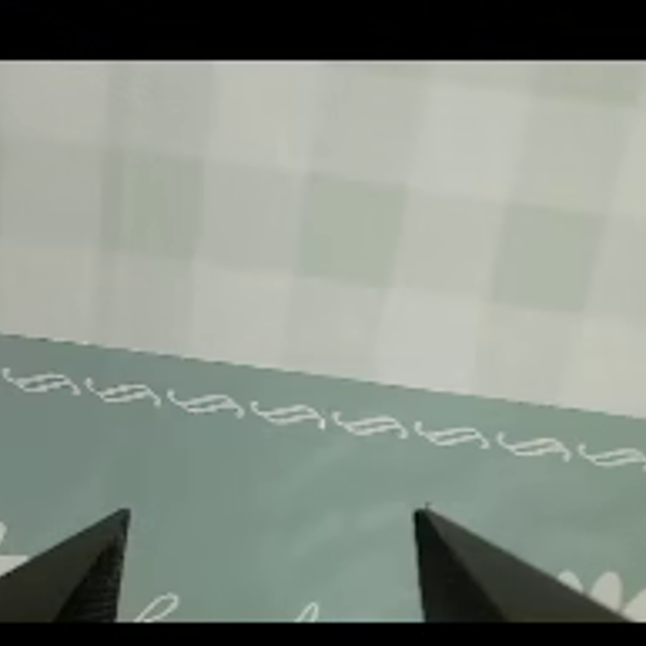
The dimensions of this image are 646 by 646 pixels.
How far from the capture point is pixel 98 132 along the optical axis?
301 millimetres

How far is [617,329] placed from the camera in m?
0.325

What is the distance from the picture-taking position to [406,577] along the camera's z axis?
33.9cm

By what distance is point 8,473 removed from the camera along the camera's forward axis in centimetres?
32.3

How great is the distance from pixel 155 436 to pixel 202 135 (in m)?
0.126

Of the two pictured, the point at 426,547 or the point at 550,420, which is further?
the point at 550,420

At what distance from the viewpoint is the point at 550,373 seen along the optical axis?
327 mm

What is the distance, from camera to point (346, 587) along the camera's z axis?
0.339 m

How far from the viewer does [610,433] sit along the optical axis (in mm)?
332

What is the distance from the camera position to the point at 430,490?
33.3cm

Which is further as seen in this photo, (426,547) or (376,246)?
(376,246)

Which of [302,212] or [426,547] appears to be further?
[302,212]

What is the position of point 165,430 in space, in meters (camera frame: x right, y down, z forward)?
(-0.067, 0.046, 0.323)

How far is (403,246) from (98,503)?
0.561ft

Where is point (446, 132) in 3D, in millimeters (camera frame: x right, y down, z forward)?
(47, -73, 308)

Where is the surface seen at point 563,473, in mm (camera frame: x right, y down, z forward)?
(103, 65, 334)

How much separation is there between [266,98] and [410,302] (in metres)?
0.098

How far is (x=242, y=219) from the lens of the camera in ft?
1.016

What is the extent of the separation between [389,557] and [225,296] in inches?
5.37

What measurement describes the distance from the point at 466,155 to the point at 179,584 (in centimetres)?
22.0

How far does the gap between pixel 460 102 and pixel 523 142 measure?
29mm
